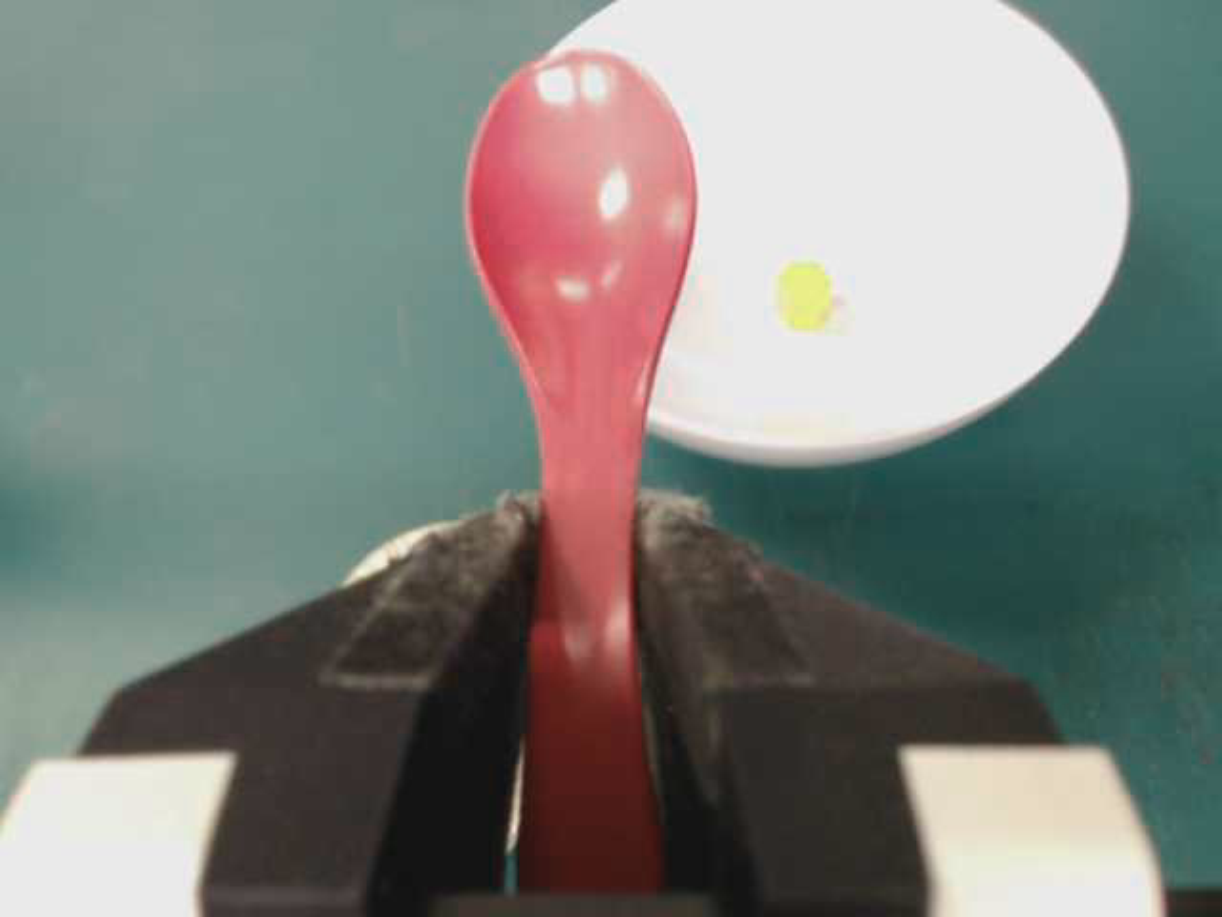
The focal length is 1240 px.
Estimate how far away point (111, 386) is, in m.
0.372
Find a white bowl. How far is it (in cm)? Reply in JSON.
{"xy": [955, 115], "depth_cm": 33.7}
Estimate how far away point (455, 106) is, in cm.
41.3
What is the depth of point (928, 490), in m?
0.333
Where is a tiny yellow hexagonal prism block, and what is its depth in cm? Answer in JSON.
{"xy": [802, 295], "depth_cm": 33.6}
